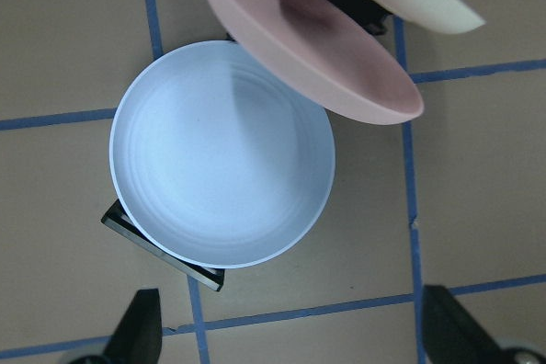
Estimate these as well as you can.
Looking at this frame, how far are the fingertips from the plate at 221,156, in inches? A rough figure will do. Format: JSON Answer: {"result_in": 10}
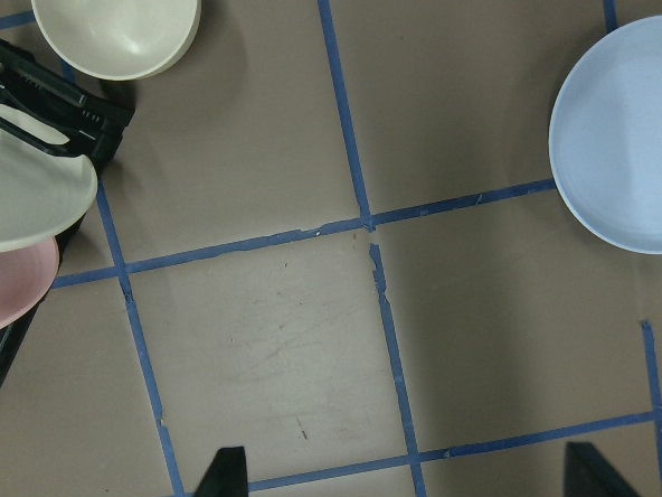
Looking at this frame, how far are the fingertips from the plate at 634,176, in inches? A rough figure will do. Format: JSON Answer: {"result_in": 16}
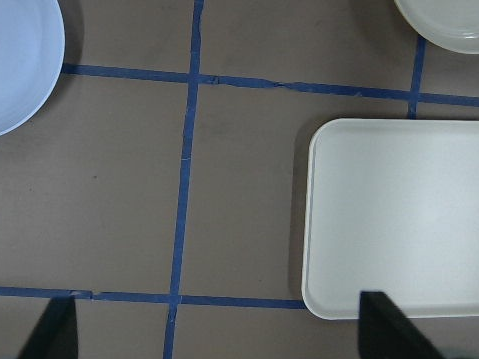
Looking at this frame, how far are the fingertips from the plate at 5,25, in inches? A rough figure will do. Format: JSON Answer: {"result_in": 15}
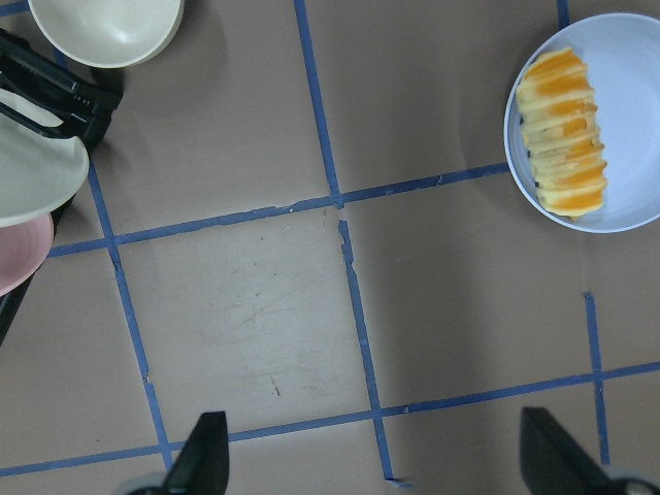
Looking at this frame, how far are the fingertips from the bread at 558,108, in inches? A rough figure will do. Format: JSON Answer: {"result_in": 14}
